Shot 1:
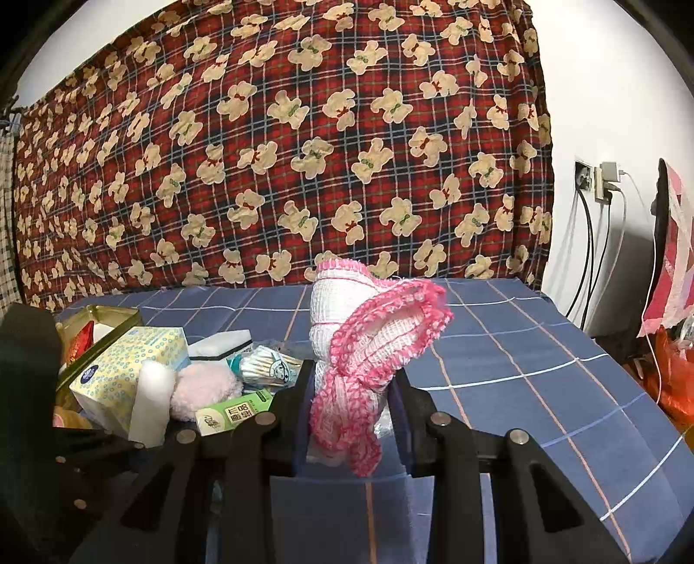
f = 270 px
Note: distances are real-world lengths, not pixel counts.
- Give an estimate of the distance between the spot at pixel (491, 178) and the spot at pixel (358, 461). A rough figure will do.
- Approx. 52 cm
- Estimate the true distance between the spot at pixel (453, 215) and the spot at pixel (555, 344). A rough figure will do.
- Approx. 30 cm
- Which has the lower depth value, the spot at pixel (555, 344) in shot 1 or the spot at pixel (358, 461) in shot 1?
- The spot at pixel (358, 461) in shot 1
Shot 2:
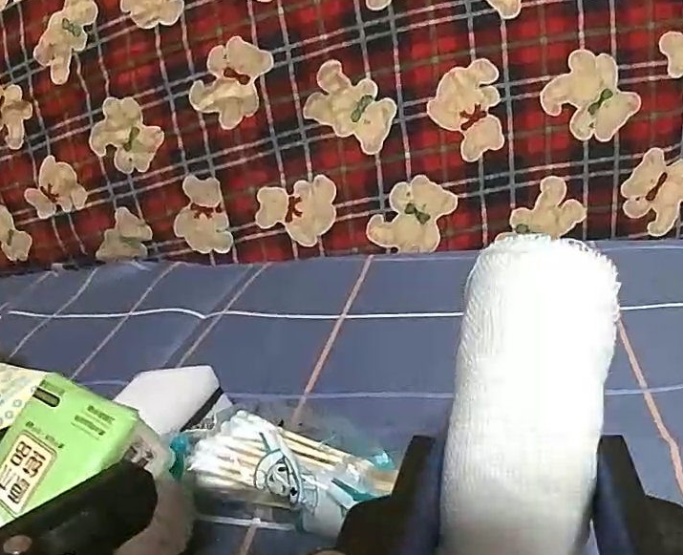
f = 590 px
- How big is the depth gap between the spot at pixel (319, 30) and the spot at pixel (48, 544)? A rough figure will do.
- Approx. 32 cm
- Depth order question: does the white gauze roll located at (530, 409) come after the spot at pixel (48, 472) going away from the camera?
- No
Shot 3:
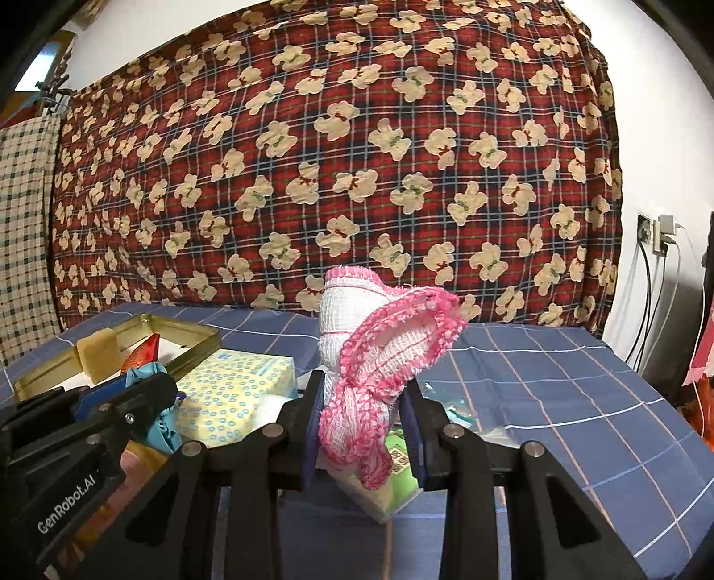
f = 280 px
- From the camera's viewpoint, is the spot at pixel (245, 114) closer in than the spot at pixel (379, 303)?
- No
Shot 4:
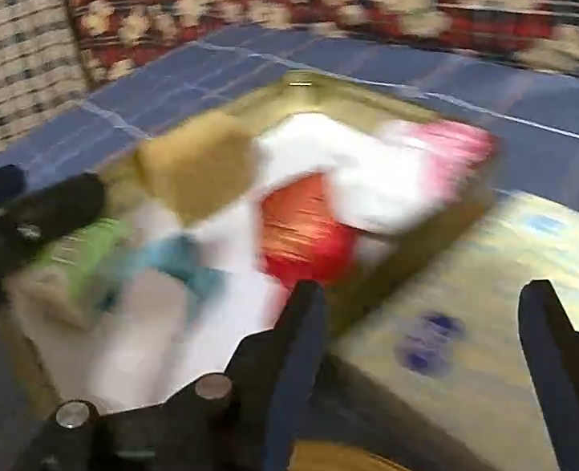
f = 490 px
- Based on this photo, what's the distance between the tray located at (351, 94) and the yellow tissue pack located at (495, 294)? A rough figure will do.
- Approx. 23 cm
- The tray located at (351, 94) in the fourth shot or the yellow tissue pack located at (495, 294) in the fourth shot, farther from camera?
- The tray
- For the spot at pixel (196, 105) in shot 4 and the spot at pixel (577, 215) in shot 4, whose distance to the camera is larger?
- The spot at pixel (196, 105) in shot 4
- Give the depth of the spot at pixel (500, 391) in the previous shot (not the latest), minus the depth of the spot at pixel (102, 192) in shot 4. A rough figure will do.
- 11 cm
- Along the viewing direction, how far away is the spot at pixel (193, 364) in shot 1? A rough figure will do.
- Approx. 23 cm
